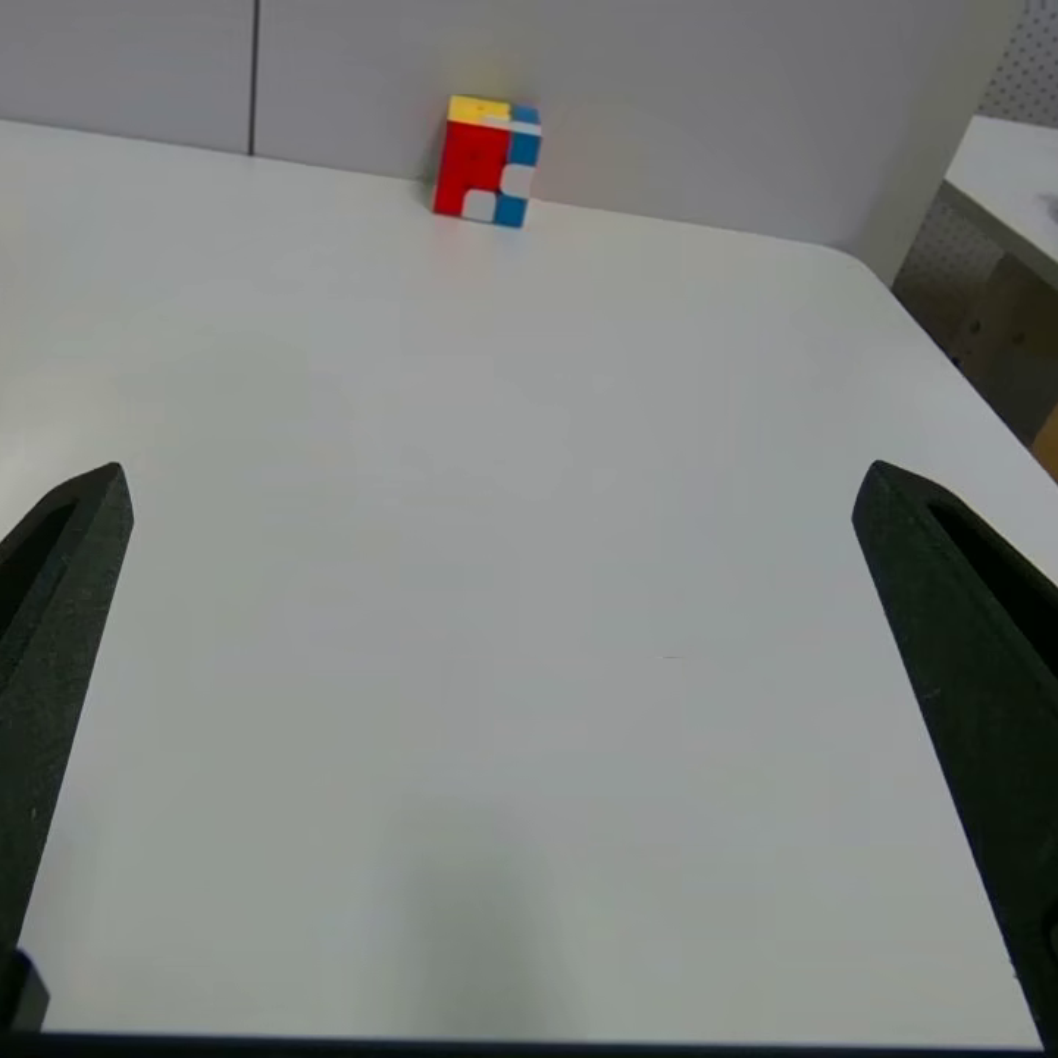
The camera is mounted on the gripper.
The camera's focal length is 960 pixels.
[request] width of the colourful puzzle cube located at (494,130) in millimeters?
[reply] Around 55 mm across.
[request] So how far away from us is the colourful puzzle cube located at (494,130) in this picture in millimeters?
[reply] Depth: 552 mm.
